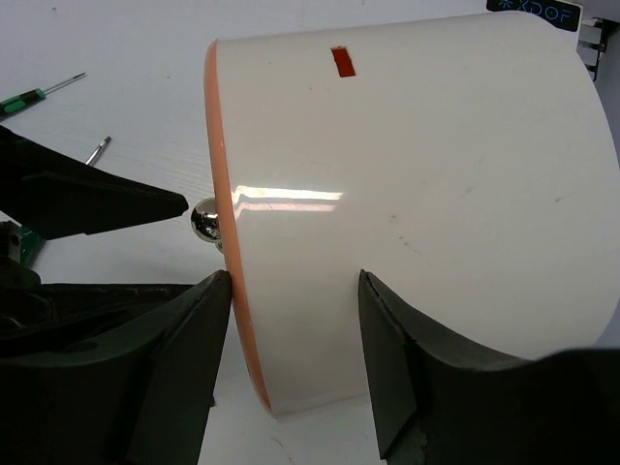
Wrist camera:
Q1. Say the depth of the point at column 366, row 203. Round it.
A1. Roughly 14 cm from the viewpoint.

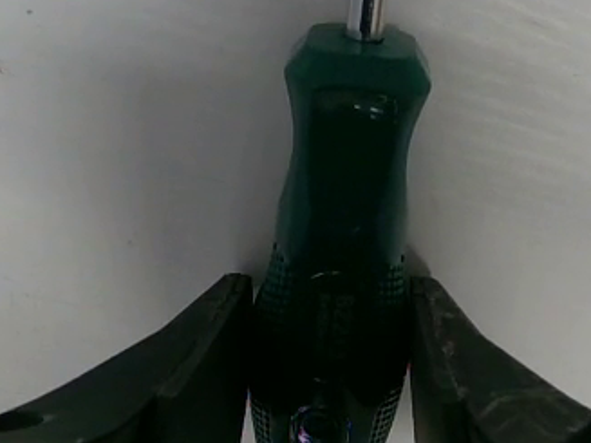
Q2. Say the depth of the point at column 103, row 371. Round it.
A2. Roughly 10 cm from the viewpoint.

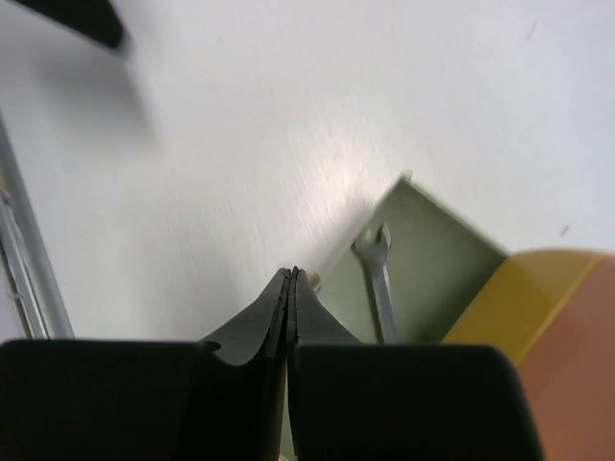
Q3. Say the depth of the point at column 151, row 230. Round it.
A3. Roughly 36 cm from the viewpoint.

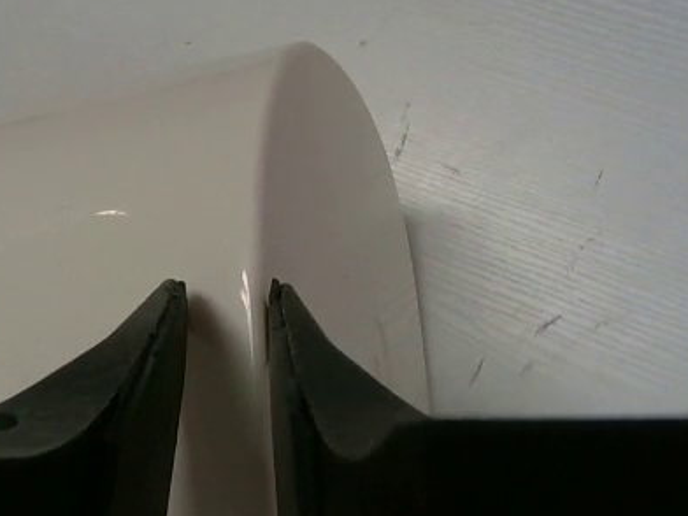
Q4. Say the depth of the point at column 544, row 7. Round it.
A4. Roughly 39 cm from the viewpoint.

